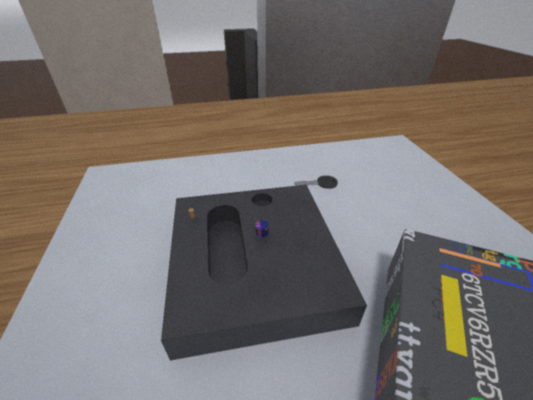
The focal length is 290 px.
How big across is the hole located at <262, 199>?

2.2cm

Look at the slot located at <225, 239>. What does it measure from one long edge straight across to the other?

3.2cm

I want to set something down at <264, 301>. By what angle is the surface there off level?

0 deg

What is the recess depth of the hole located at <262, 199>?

0.9cm

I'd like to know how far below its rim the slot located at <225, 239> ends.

2.2cm

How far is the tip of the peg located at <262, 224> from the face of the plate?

1.0cm

